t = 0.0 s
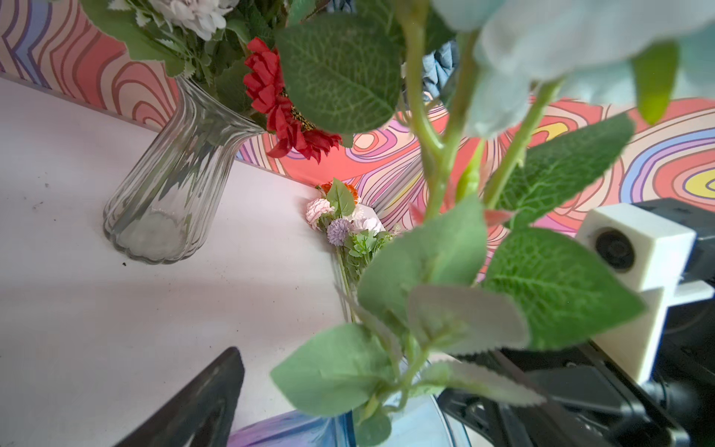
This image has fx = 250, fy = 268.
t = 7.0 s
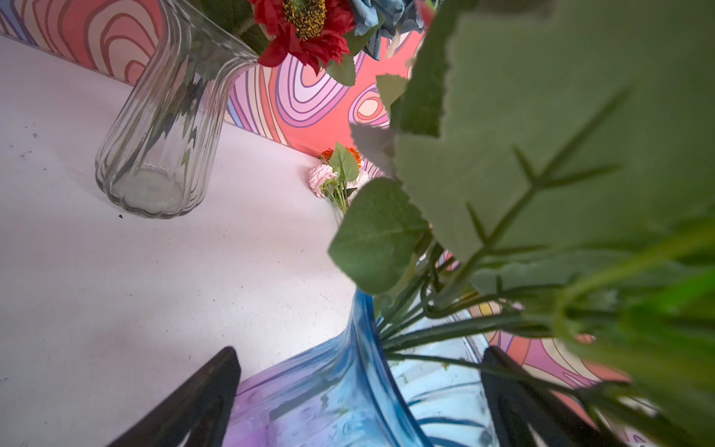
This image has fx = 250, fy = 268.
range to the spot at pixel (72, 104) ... 31.0 centimetres.
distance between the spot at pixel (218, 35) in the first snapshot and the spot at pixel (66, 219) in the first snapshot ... 27.4 centimetres.
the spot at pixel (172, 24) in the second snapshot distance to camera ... 19.3 centimetres.
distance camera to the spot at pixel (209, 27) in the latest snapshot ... 18.6 centimetres.
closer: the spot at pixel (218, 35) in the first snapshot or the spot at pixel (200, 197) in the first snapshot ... The spot at pixel (218, 35) in the first snapshot.
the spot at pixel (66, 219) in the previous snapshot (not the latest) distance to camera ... 26.6 centimetres.
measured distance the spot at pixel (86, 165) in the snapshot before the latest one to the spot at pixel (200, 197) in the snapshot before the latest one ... 18.0 centimetres.
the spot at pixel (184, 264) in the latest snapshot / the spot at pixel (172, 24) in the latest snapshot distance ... 21.2 centimetres.
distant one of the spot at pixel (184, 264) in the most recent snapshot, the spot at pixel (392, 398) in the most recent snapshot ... The spot at pixel (184, 264) in the most recent snapshot.
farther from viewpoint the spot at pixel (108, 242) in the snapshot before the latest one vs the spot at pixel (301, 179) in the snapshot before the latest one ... The spot at pixel (301, 179) in the snapshot before the latest one.
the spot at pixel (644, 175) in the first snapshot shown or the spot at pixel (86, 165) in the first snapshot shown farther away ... The spot at pixel (644, 175) in the first snapshot shown.
